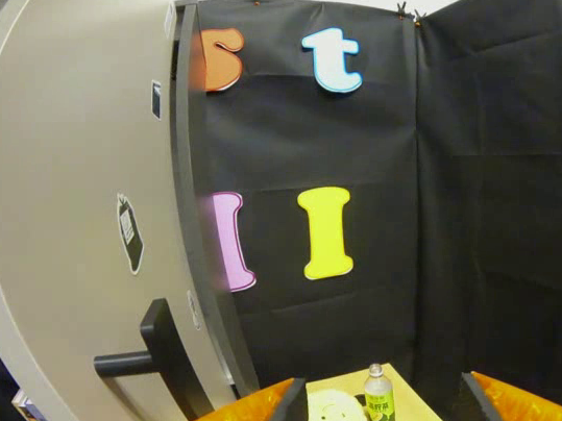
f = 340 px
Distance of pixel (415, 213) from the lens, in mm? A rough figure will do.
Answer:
Approximately 1073mm
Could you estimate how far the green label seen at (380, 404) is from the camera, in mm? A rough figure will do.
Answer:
Approximately 579mm
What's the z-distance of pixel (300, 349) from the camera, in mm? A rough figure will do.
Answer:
Approximately 1010mm
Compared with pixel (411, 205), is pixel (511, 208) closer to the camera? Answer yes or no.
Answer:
Yes
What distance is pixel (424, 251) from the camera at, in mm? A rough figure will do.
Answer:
Approximately 1053mm
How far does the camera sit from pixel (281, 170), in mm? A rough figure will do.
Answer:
Approximately 973mm
